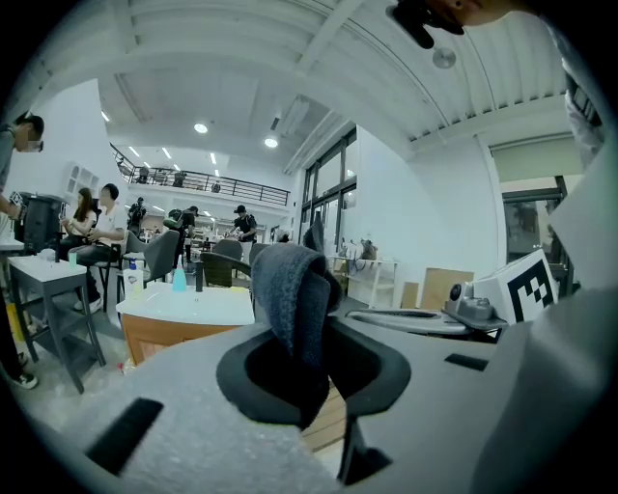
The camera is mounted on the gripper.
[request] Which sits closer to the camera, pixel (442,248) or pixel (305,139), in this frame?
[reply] Looking at pixel (442,248) and pixel (305,139), the camera sits closer to pixel (442,248).
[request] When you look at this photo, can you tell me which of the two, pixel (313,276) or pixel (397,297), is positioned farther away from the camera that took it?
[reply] When pixel (313,276) and pixel (397,297) are compared by camera distance, the farther is pixel (397,297).
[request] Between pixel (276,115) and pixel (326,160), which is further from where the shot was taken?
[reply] Between pixel (326,160) and pixel (276,115), the object deeper in the scene is pixel (326,160).
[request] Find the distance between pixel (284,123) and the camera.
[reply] As far as I can tell, pixel (284,123) is 3.96 metres from the camera.
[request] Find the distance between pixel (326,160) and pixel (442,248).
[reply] The distance separating pixel (326,160) and pixel (442,248) is roughly 4.58 metres.
